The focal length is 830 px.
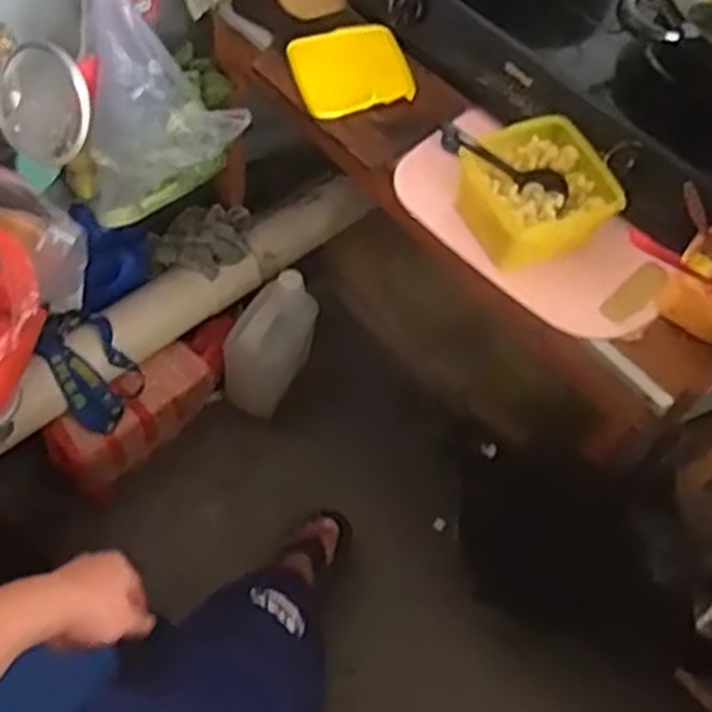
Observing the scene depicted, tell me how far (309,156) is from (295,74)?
2.207 feet

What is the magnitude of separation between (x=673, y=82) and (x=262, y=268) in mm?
757

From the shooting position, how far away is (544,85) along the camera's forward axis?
3.380 ft

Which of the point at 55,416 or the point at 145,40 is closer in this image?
the point at 145,40

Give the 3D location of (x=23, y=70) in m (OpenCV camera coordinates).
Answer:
(-0.422, -0.364, 1.016)

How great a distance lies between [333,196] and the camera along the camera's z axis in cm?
157.7

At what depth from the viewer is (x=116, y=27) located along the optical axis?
1.010 metres

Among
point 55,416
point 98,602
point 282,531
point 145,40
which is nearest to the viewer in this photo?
point 98,602

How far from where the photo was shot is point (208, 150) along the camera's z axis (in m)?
1.166

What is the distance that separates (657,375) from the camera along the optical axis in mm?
980

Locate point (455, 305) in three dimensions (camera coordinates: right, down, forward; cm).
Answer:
(18.0, -9.4, 156.1)

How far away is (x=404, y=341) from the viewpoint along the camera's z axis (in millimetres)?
1618

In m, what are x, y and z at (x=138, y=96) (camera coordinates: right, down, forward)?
(-0.295, -0.351, 1.099)

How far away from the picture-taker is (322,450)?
167.1cm

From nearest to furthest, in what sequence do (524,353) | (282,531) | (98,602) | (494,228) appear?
(98,602) → (494,228) → (524,353) → (282,531)

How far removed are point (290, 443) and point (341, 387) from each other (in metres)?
0.155

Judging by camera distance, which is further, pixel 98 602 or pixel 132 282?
pixel 132 282

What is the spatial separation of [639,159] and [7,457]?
3.667 ft

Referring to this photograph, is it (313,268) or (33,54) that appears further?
(313,268)

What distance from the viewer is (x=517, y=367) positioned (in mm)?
1525

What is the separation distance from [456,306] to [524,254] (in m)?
0.620

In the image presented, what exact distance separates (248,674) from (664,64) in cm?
84.5

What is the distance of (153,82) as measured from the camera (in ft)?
3.564
